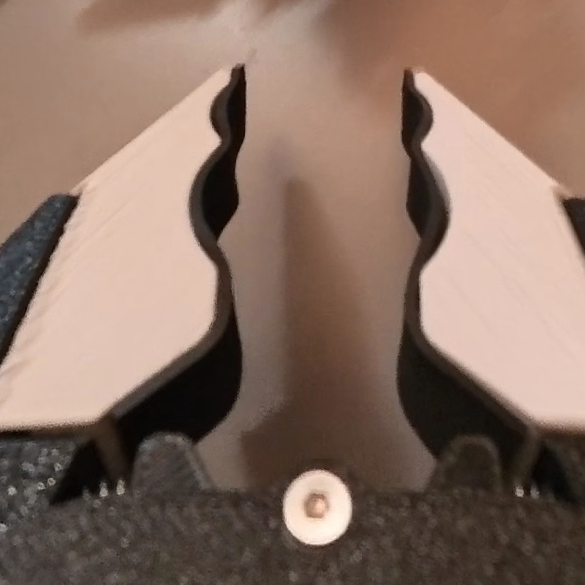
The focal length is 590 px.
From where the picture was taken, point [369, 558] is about 6 cm away.
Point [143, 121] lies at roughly 18 cm from the camera.
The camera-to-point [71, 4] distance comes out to 19 cm.
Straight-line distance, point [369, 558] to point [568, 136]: 13 cm.
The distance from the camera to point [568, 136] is 15 cm.
